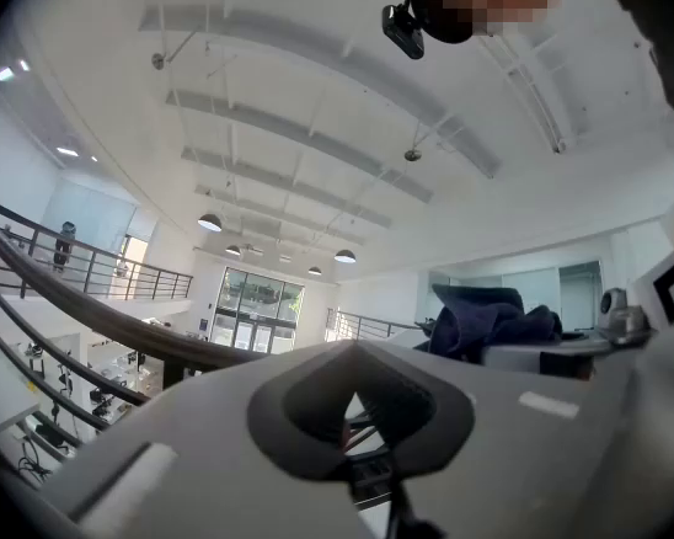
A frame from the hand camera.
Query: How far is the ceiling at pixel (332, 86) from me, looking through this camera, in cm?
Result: approximately 135.0 cm
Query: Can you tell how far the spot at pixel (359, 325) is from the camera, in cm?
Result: approximately 405.8 cm
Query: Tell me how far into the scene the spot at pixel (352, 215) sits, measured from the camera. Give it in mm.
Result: approximately 3668 mm
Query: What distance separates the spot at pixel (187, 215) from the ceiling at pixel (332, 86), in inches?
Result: approximately 164.0 in
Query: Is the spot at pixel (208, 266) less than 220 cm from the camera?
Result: nope
